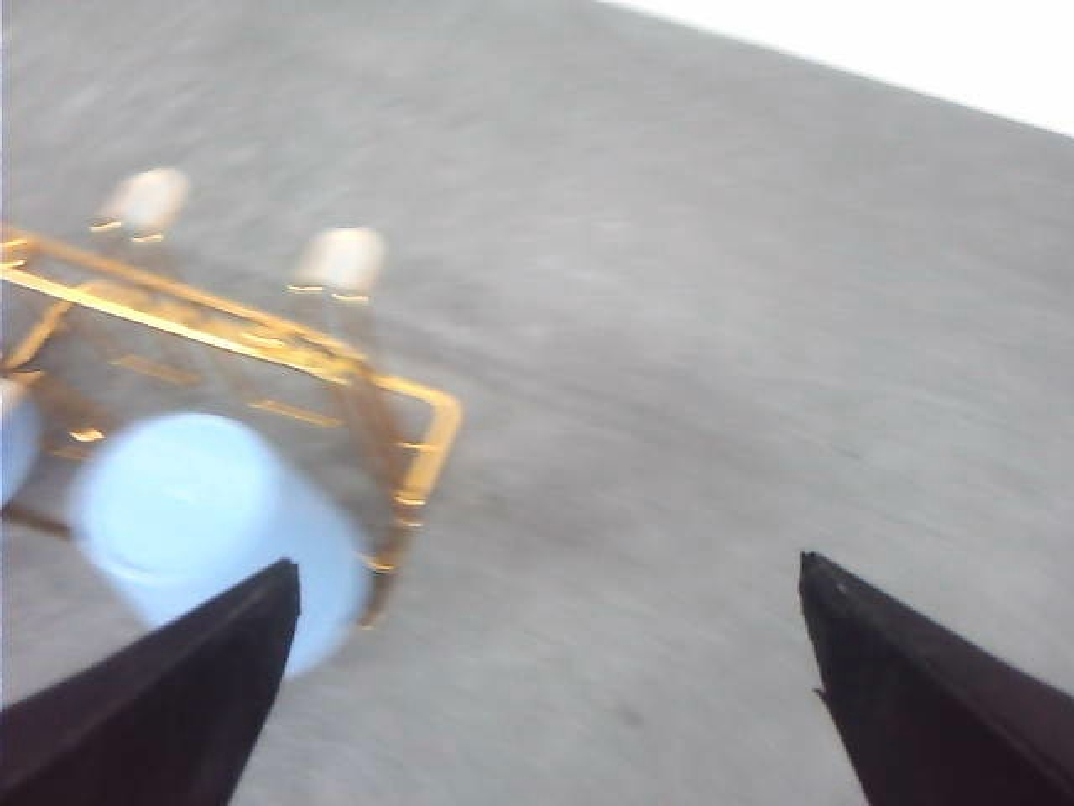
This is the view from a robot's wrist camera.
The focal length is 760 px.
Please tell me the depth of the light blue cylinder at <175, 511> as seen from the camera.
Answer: 9.2 inches
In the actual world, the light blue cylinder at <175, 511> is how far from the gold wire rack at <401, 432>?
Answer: 6.8 inches
